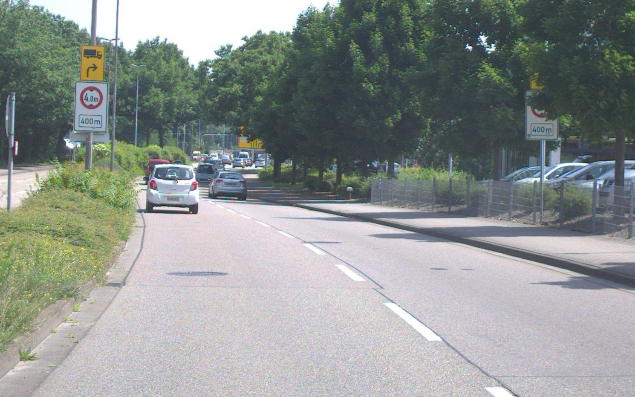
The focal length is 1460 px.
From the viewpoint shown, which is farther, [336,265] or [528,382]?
[336,265]

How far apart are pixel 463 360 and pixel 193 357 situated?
2171mm

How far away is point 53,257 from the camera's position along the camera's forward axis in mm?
15353

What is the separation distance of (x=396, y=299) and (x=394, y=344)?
4125 mm

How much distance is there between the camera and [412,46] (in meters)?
63.6

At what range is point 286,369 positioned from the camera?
11164 mm

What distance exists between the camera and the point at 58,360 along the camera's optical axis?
11463 millimetres

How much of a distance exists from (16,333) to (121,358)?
0.94 m

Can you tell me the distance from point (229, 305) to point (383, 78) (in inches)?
1877

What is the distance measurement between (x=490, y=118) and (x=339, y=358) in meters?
33.1

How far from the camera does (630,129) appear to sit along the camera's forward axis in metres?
32.7

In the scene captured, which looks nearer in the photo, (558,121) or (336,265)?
(336,265)

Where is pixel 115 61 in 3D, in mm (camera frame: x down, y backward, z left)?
(-3422, -36706, 5086)

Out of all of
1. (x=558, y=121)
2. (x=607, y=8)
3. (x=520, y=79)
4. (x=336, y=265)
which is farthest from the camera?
(x=520, y=79)

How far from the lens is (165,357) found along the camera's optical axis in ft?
38.4

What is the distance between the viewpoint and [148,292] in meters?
17.4

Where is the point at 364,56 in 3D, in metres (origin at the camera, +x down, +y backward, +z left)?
(-6.20, -64.25, -2.06)

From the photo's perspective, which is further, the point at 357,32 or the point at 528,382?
the point at 357,32

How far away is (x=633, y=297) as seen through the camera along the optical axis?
58.3 ft

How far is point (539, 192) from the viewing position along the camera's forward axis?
40.7 m

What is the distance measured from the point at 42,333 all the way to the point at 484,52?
33.8 meters

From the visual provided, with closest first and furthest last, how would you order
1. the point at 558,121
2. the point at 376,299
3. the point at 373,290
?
1. the point at 376,299
2. the point at 373,290
3. the point at 558,121

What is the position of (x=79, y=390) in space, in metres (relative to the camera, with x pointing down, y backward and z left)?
(1.30, -9.92, 1.62)
